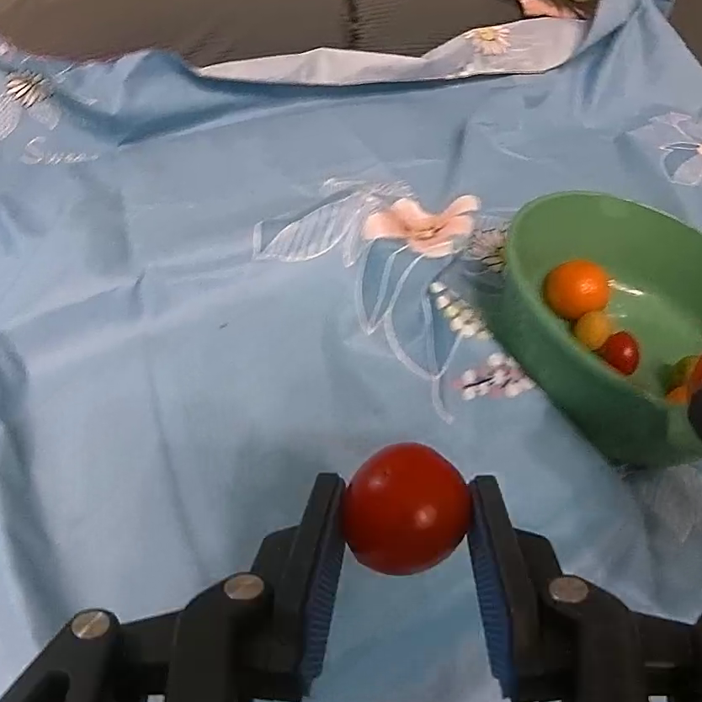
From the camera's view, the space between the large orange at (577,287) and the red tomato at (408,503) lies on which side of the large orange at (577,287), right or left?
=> Left.
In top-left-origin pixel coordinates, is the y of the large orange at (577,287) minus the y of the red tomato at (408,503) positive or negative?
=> Negative.
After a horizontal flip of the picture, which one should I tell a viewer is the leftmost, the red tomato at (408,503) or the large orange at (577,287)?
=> The large orange.
